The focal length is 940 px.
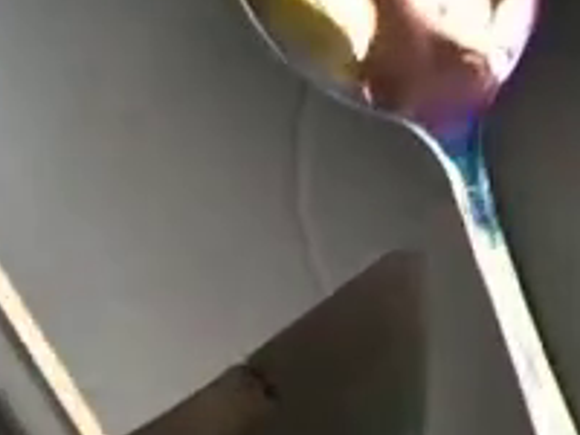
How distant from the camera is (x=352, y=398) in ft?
0.230

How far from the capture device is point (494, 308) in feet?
0.477

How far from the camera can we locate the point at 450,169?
13.7 cm

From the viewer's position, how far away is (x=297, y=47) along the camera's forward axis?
12.9 centimetres

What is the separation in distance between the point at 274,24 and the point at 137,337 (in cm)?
6.3

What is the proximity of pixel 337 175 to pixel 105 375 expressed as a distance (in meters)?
0.057

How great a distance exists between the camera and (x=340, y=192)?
0.144 m

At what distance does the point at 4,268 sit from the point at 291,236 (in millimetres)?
49

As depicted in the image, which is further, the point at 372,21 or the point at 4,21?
the point at 4,21

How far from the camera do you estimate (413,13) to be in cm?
12.1

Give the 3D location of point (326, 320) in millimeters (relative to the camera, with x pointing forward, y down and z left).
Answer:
(84, 9, -4)

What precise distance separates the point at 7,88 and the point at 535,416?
97 millimetres

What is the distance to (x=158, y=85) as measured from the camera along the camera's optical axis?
145mm

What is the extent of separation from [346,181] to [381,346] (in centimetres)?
6.7

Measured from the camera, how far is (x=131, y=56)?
0.144m

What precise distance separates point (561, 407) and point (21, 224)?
9.1cm

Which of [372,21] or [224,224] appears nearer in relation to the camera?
[372,21]

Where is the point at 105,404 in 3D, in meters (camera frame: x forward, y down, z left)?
(0.174, 0.031, 0.030)

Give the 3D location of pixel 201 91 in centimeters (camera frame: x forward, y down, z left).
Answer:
(14.4, -1.9, 1.2)

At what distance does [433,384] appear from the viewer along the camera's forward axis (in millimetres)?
154
